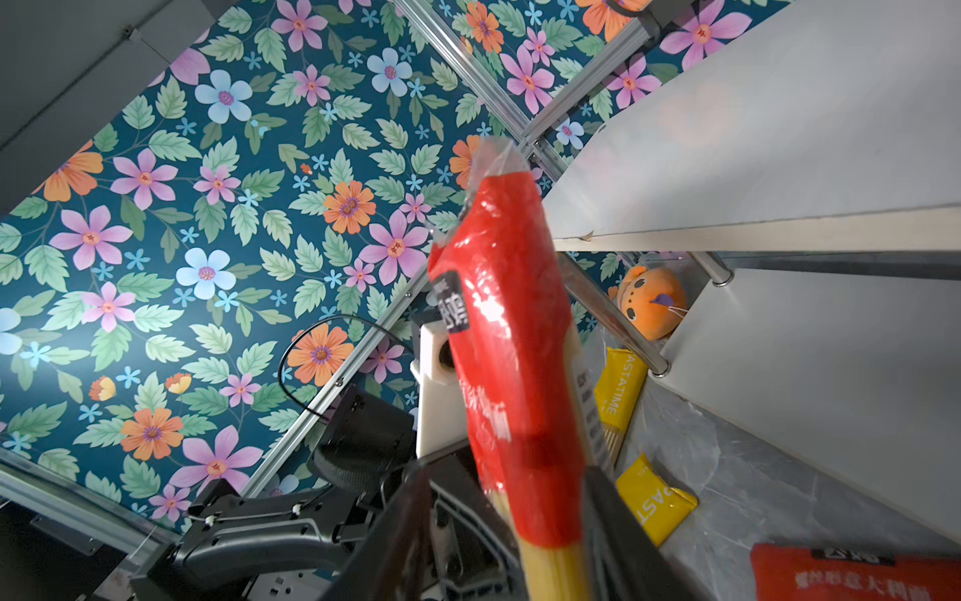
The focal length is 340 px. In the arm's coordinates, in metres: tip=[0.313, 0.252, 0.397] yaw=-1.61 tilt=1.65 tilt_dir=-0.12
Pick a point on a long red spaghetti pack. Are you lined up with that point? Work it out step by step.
Long red spaghetti pack: at (495, 274)
Where the gripper would land if lowered straight down: (511, 491)
Offset right in the picture ~ 0.036 m (measured in the arm's xy plane; from this camera angle, the point appears left of the landing spot)
Offset up in the picture ~ 0.015 m
Picture right, in the arm's axes = (cos(yaw), sin(yaw)) = (cos(-1.61), sin(-1.61)) = (-0.039, -0.999)
Picture up, in the arm's axes = (-sin(yaw), cos(yaw)) = (0.999, -0.039)
Move = offset right * picture right + offset up * picture up = 0.036 * (-0.039, -0.999) + 0.015 * (0.999, -0.039) = (0.014, -0.037) m
Goal = tip + move = (0.313, 0.252) + (0.014, -0.037) = (0.327, 0.215) m
Distance to move = sqrt(0.014**2 + (-0.037)**2) = 0.040 m
Lined up (within 0.02 m)? 0.040 >= 0.02, so no
